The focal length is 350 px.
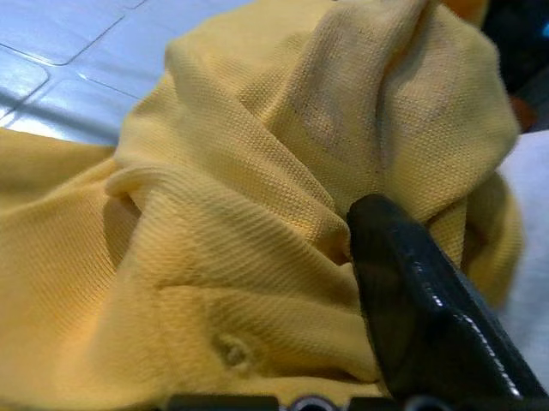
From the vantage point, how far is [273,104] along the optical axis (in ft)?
0.29

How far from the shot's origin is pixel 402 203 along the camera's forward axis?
3.61 inches

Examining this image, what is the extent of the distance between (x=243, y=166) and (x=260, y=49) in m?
0.05

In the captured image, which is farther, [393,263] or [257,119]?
[257,119]

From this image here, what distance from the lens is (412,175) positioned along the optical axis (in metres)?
0.09

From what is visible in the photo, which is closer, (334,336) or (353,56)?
(334,336)

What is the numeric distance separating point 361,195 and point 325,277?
0.04m

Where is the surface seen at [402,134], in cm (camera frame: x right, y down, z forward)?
(3.5, -1.9, 9.4)

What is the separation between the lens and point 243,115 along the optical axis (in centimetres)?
8.8

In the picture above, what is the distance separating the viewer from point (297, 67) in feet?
0.31

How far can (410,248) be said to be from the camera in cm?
6.7

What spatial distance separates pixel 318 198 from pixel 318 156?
0.045 feet

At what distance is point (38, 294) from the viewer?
82mm

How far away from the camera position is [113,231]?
9.1cm

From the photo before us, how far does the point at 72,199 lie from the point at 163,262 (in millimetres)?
57

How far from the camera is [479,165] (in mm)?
87

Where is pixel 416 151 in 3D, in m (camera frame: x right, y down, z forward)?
(0.038, -0.014, 0.091)

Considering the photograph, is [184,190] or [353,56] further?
[353,56]

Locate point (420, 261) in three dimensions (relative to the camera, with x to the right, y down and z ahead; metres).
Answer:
(0.028, 0.011, 0.064)

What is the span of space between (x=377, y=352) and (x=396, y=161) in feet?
0.17
